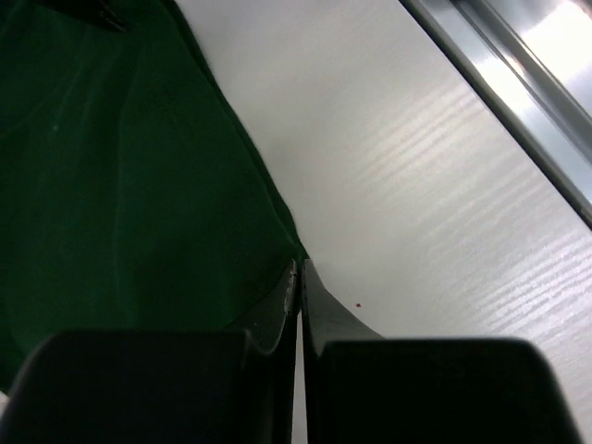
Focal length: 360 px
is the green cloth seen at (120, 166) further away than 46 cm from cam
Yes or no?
No
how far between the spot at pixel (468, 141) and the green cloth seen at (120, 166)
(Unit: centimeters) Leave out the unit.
16.7
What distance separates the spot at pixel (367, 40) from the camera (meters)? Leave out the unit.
0.157
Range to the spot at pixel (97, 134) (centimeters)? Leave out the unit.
19.2
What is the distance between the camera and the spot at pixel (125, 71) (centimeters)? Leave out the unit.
18.5
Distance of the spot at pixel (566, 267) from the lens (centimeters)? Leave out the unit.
13.7
